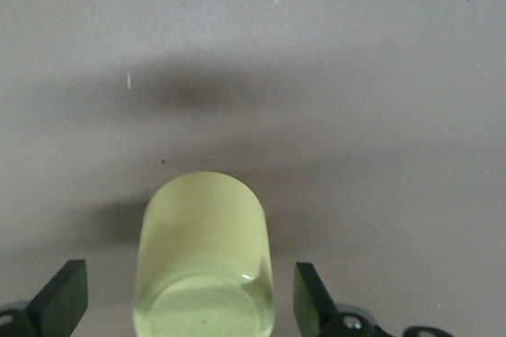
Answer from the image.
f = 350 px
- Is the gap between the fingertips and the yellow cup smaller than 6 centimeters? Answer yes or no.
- yes
